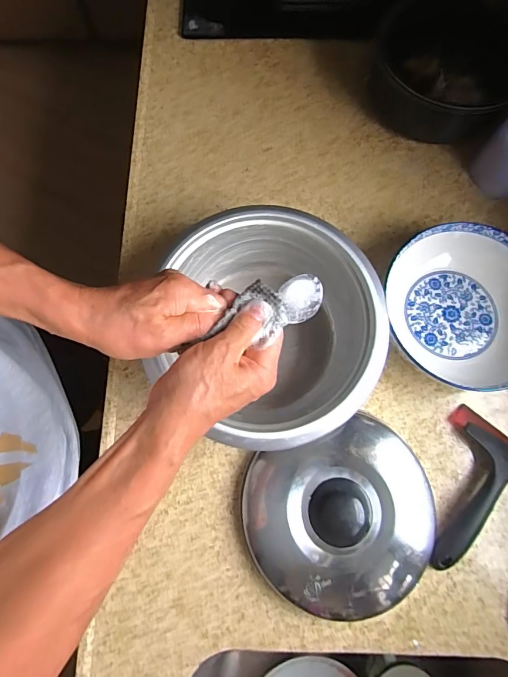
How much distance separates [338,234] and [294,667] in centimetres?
62.8

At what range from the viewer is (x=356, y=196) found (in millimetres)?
600

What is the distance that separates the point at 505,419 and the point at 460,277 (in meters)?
0.183

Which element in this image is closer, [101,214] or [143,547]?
[143,547]

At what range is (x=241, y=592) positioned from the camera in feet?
1.678

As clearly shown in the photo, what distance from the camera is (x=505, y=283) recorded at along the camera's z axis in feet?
1.717

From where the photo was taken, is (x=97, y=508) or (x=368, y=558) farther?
(x=368, y=558)

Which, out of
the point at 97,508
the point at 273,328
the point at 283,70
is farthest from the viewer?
the point at 283,70

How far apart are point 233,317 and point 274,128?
40.6 cm

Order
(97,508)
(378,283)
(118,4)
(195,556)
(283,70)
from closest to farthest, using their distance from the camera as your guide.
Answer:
(97,508)
(378,283)
(195,556)
(283,70)
(118,4)

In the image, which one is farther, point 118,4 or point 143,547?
point 118,4

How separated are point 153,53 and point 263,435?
62.3cm

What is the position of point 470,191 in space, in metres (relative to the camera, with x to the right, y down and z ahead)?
(0.310, -0.213, 0.604)

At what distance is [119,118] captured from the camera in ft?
5.014

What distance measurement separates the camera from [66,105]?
4.990 ft

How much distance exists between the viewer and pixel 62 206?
156.6 centimetres

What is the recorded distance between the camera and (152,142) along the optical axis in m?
0.623

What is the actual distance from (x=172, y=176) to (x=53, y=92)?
4.305 feet

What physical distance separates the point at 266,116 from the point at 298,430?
0.472m

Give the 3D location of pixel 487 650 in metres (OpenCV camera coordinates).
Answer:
(0.249, 0.329, 0.503)

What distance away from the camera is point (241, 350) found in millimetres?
348

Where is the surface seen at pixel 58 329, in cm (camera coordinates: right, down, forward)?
(-14.7, -0.8, 32.3)

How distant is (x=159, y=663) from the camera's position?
499 millimetres
